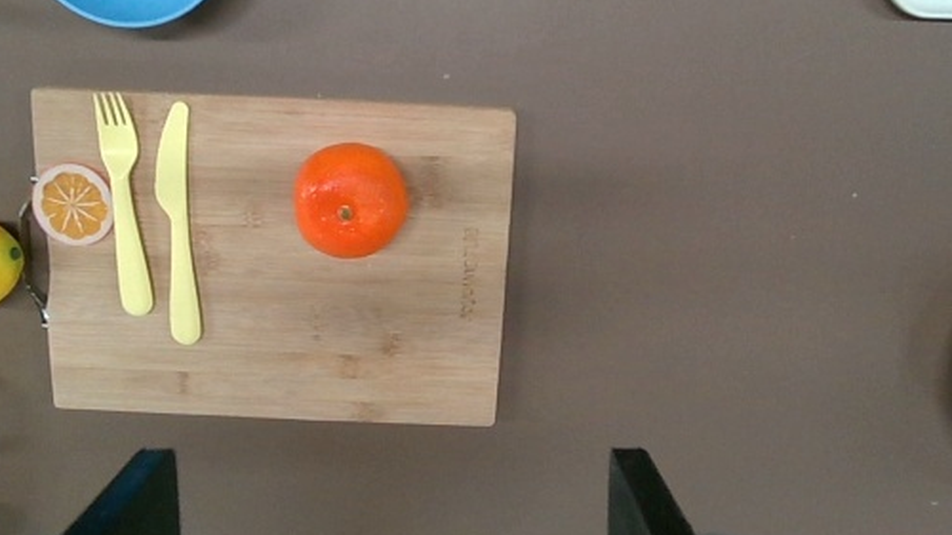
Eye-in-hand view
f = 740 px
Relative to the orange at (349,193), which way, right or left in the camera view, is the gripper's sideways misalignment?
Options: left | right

right

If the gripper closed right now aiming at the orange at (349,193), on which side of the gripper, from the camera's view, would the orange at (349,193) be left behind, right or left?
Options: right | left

left

